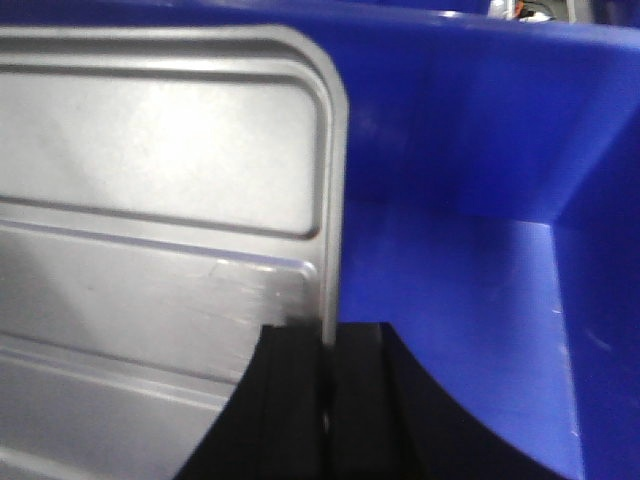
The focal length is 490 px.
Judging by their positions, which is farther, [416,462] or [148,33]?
[148,33]

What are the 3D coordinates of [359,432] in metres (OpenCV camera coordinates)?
(0.007, 0.034, 0.080)

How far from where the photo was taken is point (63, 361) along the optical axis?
17.1 centimetres

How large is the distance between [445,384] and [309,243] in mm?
231

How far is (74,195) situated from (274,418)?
0.101 metres

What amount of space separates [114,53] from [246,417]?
96mm

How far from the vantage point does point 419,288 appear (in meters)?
0.385

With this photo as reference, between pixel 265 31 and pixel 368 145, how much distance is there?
0.275 metres

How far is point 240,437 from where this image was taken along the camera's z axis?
0.243 feet

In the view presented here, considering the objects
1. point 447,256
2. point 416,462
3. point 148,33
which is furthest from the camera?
point 447,256

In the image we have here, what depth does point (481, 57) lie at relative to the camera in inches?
11.85

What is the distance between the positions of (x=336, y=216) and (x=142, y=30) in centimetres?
6.3

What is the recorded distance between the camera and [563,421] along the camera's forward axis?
320 mm

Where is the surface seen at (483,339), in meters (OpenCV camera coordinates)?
(0.119, 0.085, 0.359)

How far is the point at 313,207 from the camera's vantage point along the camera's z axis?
12.5 cm

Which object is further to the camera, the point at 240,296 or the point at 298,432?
the point at 240,296

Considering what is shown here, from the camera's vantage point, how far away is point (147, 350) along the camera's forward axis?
157 mm

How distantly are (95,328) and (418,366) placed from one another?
0.112 m

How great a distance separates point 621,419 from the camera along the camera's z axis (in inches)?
10.68

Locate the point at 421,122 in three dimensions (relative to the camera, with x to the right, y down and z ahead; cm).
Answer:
(7.2, -7.1, 35.0)

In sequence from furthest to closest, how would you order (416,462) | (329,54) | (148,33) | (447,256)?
1. (447,256)
2. (329,54)
3. (148,33)
4. (416,462)

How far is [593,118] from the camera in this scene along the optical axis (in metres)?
0.321
